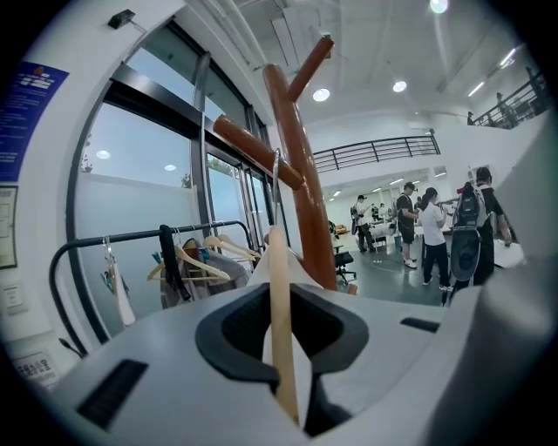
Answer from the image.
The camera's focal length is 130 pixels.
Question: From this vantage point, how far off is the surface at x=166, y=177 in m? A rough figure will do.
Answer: 0.8 m.

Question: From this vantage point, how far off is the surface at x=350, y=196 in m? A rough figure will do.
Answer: 4.6 m.

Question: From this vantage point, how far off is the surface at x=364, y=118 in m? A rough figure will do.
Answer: 3.8 m.

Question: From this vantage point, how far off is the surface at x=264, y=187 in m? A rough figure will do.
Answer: 2.6 m.

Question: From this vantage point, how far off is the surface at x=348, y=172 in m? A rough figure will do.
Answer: 4.1 m.

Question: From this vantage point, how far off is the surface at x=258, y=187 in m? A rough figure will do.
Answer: 2.3 m.

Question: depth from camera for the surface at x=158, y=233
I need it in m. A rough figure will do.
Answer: 0.4 m.

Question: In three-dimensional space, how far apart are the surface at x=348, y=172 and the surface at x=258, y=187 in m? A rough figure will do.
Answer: 3.5 m.

